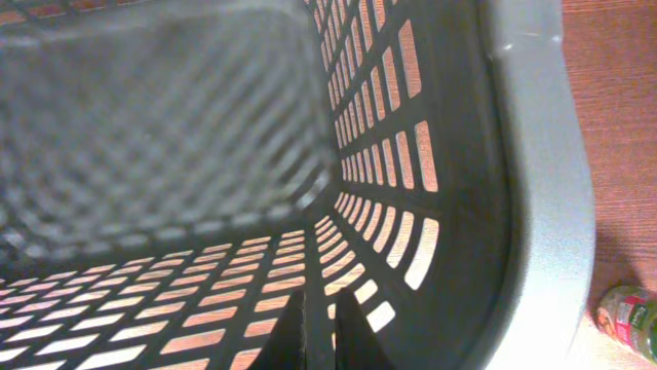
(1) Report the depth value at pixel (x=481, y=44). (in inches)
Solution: Around 3.1 in.
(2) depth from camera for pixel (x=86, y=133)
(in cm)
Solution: Looks like 32.2 cm.
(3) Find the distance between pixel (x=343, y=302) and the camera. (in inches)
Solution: Somewhere near 3.3 in.
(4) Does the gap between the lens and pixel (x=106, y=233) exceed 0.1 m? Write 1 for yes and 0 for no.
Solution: 1
